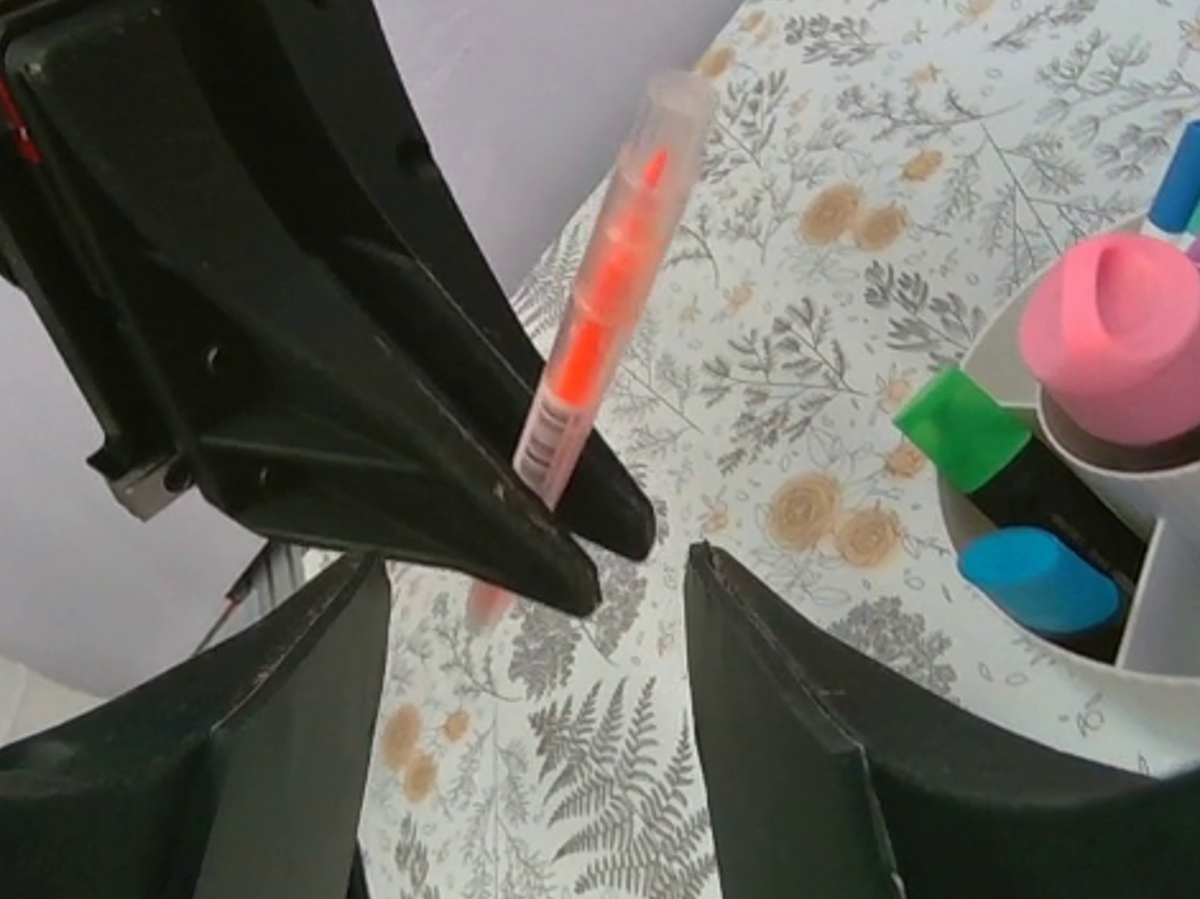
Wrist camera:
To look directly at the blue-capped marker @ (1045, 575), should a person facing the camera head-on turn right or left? left
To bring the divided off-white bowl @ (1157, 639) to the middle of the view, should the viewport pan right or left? right
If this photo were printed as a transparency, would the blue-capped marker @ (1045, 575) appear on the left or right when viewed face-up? right
